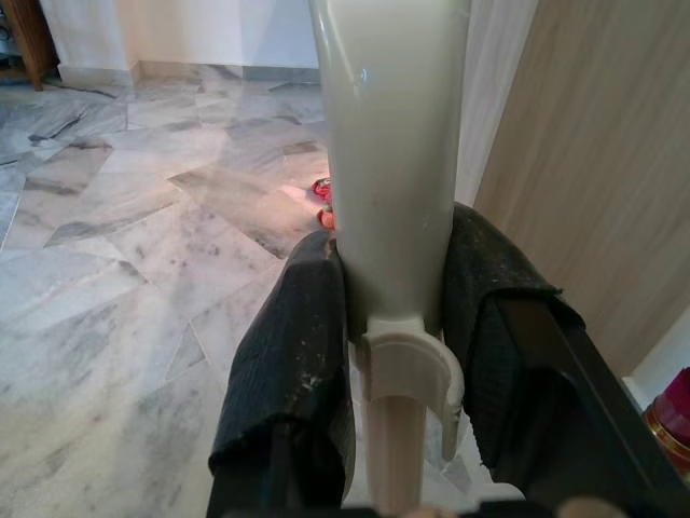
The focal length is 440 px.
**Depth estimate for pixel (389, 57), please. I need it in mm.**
Estimated at 62 mm.

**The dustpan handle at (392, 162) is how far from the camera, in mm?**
Looks like 66 mm.

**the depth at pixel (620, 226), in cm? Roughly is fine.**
The depth is 69 cm.

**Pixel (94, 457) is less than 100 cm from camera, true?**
yes

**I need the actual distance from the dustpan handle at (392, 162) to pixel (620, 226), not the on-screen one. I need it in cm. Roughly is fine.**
~75 cm

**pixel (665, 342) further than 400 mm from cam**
yes

